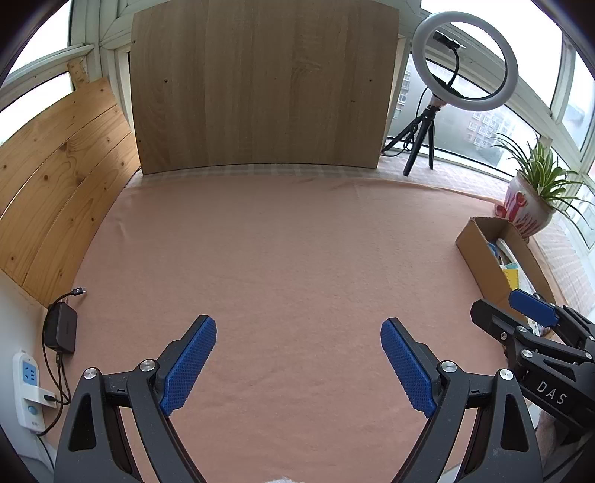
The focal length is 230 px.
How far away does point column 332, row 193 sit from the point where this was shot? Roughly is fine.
around 41 centimetres
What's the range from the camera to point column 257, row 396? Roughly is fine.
around 20 centimetres
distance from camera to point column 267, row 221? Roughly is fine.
around 35 centimetres
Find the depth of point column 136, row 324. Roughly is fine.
around 22 centimetres
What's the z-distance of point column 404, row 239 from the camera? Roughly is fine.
around 35 centimetres
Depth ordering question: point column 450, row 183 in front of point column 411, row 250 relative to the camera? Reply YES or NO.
NO
